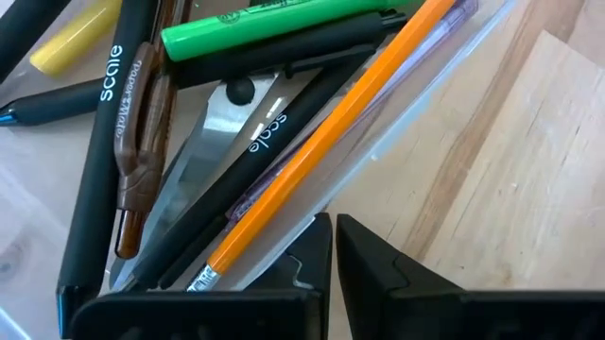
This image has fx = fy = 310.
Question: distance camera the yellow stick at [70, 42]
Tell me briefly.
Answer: Somewhere near 11.5 centimetres.

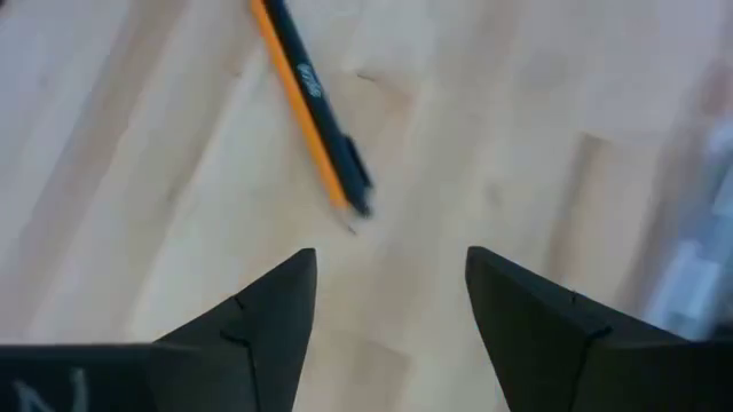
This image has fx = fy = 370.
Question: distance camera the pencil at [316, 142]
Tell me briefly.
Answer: Somewhere near 18.3 centimetres.

